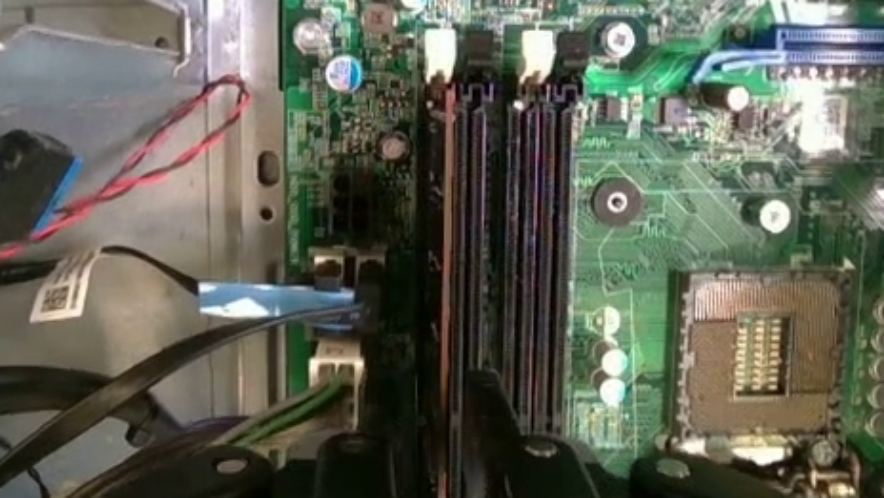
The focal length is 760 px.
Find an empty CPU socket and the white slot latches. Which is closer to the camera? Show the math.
Empty CPU socket: pixel (757, 353), depth ≈ 18.7 cm
White slot latches: pixel (439, 52), depth ≈ 15.9 cm
Comparison: 15.9 < 18.7
Answer: white slot latches
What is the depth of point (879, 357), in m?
0.19
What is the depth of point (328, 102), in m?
0.18
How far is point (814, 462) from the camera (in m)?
0.19
